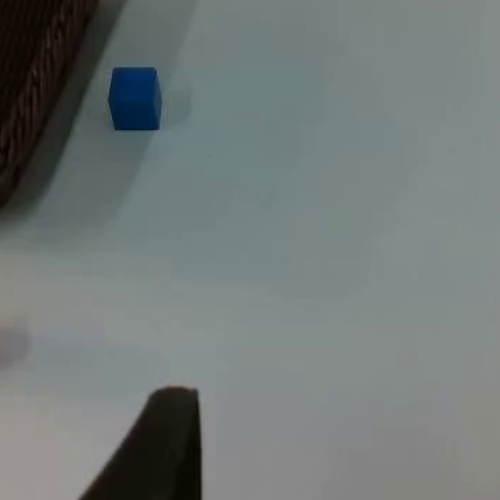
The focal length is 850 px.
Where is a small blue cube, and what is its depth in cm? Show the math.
Location: (136, 98)
Opposite edges: (135, 67), (135, 130)
Apparent size = 130 − 67 = 63 px
True size ≈ 4.0 cm
Distance from the camera = focal length × true size ÷ apparent size = 850 × 4.0 ÷ 63 = 54.0 cm
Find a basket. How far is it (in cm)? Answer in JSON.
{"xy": [63, 51], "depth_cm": 52.7}
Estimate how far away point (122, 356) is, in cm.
44.1
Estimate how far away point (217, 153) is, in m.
0.53
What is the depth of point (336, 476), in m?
0.40
